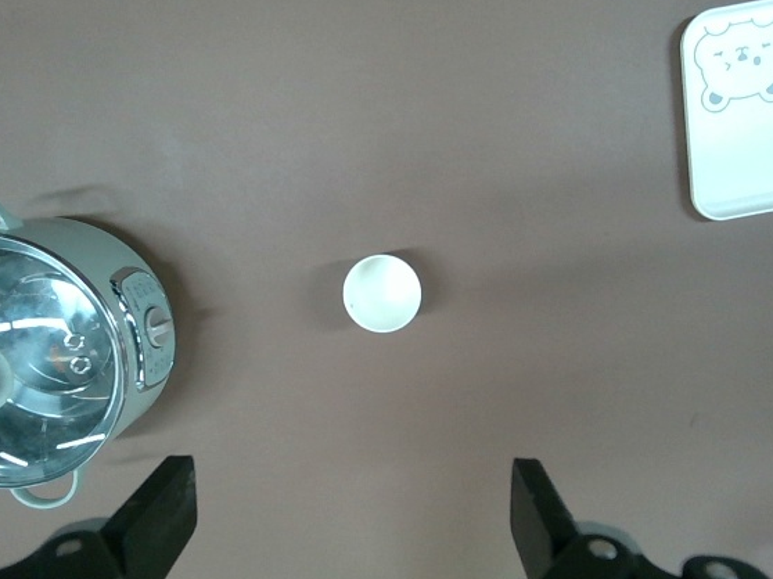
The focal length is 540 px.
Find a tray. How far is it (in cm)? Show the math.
Pixel: (752, 57)
Endpoints: (753, 2), (753, 214)
Span in the image = 214 - 2 = 212 px
Physical span ≈ 22.2 cm
Depth = focal length * physical span / span in the image = 540 * 22.2 / 212 = 56.5 cm
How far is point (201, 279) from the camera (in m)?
0.606
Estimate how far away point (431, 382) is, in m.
0.631
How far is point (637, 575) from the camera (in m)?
0.102
